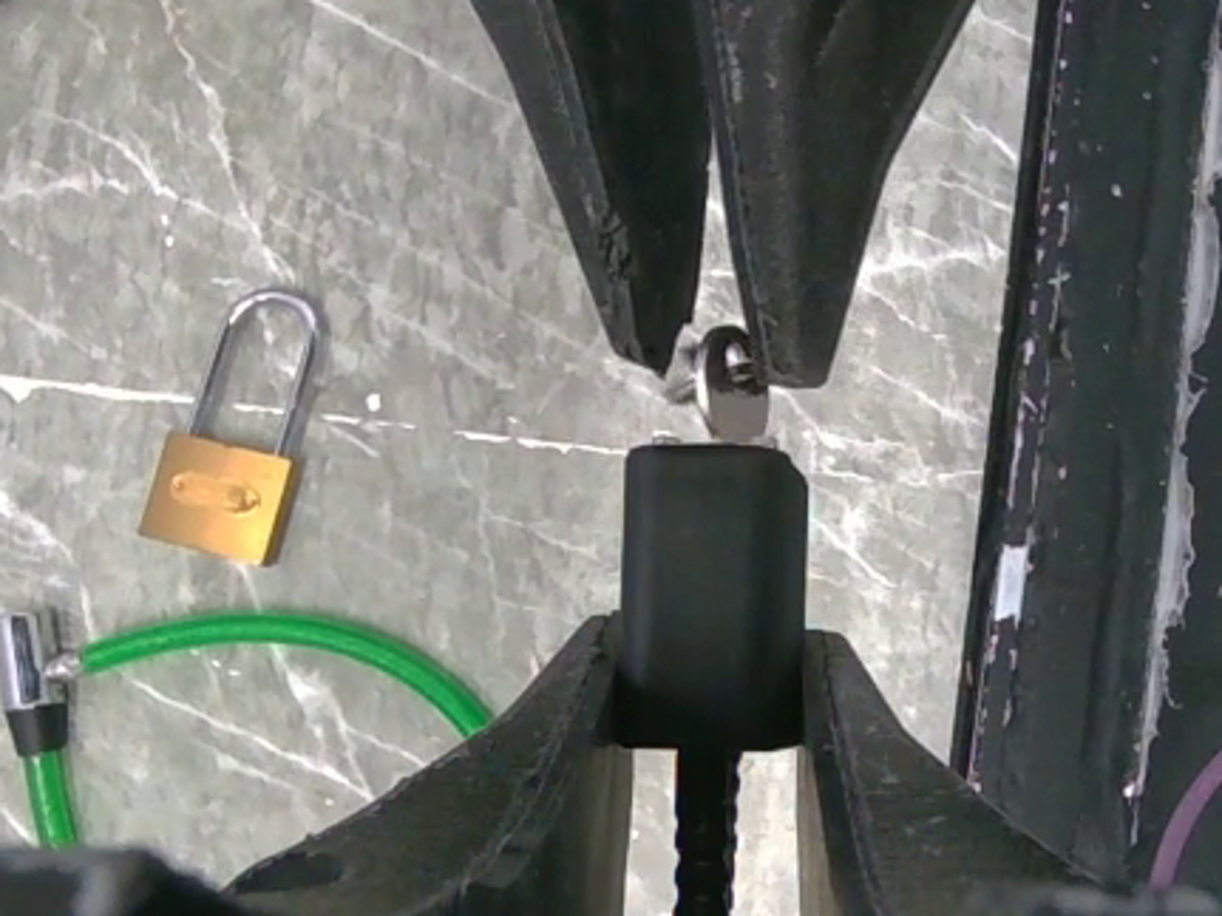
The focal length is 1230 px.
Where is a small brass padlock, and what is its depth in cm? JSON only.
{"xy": [225, 486], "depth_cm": 49.9}
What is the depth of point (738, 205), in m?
0.13
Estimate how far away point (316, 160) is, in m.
0.53
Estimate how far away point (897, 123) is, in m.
0.14
